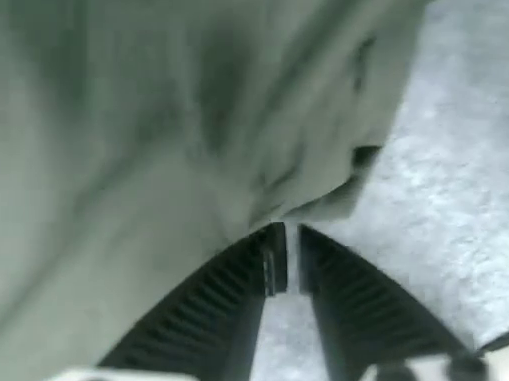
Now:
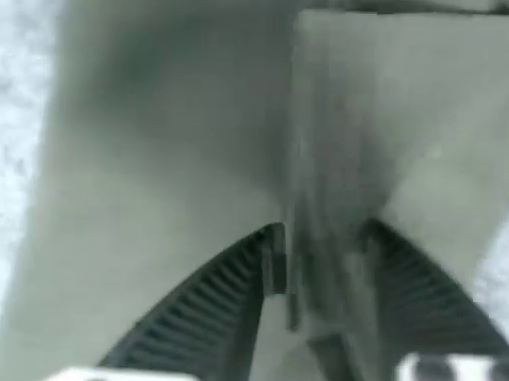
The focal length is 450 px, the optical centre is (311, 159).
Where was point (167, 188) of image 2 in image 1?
out of view
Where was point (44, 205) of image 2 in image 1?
out of view
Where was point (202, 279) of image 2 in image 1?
on the gripper
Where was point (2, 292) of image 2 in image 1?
out of view
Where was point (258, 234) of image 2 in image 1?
on the gripper
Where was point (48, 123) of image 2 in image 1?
out of view
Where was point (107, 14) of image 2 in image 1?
out of view
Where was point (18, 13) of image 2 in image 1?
out of view
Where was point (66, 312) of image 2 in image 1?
out of view
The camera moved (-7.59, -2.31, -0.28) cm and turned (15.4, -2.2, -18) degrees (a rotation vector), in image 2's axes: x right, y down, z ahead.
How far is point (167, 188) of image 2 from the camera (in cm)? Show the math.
Same point in image 1: out of view, so can't triangulate
Depth by eye ≈ 15.5 cm
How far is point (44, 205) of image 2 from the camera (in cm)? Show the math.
Same point in image 1: out of view, so can't triangulate
Depth by eye ≈ 16.0 cm
